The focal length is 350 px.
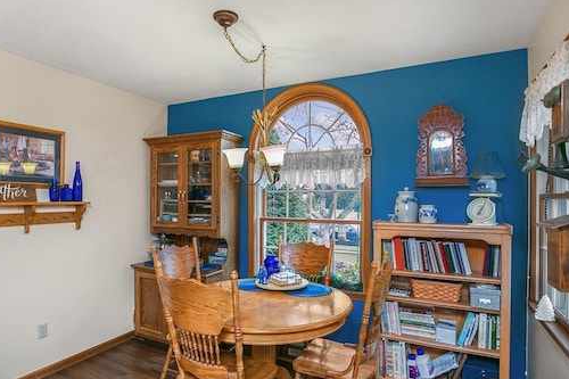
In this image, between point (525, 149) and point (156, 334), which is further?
point (156, 334)

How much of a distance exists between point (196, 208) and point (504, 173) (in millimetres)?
2740

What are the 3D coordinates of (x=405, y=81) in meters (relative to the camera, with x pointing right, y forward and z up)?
(1.03, 3.16, 0.93)

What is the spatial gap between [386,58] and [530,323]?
2.25m

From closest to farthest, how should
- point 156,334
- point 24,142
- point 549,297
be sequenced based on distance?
point 549,297, point 24,142, point 156,334

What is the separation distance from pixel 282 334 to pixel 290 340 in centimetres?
7

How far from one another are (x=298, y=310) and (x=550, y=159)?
1.85 metres

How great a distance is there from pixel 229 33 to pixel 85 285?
260 centimetres

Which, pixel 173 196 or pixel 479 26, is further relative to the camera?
pixel 173 196

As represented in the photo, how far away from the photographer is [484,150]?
290cm

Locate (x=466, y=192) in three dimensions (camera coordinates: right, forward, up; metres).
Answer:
(1.43, 2.91, -0.03)

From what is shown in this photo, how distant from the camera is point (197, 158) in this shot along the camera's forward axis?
365 cm

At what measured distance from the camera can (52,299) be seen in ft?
9.65

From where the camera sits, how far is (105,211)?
136 inches

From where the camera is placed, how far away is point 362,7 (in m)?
2.17

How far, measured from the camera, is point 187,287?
5.65 ft

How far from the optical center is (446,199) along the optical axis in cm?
297

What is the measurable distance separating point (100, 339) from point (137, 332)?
368 millimetres

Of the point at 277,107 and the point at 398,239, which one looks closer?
the point at 398,239

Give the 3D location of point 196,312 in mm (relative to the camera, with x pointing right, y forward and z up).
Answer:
(-439, 1709, -610)

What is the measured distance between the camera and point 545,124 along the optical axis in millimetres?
2210

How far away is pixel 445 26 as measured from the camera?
2.44 metres

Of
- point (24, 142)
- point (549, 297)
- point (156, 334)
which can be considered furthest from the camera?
point (156, 334)
